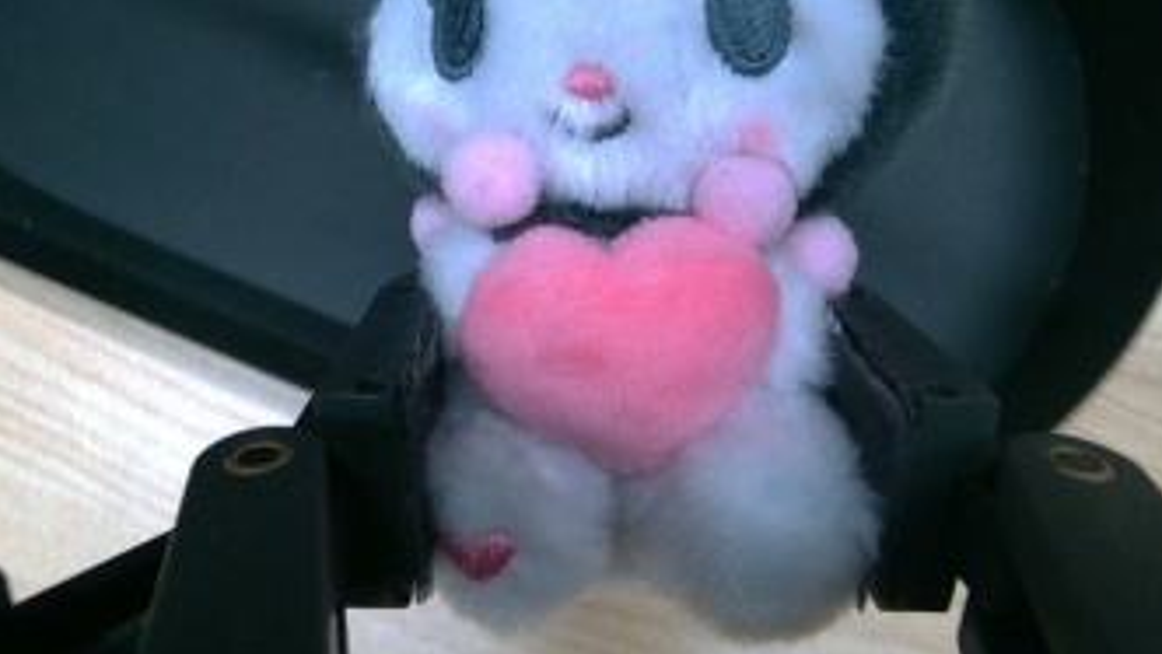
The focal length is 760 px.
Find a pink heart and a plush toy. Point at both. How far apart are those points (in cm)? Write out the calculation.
Pink heart: at (617, 333), depth ≈ 6.6 cm
Plush toy: at (659, 47), depth ≈ 6.6 cm
Gap in the image plane ≈ 2.5 cm
Depth gap = 6.6 - 6.6 = 0.0 cm
Distance = √(gap in the image plane² + depth gap²) = √(2.5² + 0.0²) = 2.5 cm
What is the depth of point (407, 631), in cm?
16.4
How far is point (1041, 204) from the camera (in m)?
0.16
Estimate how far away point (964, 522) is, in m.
0.07
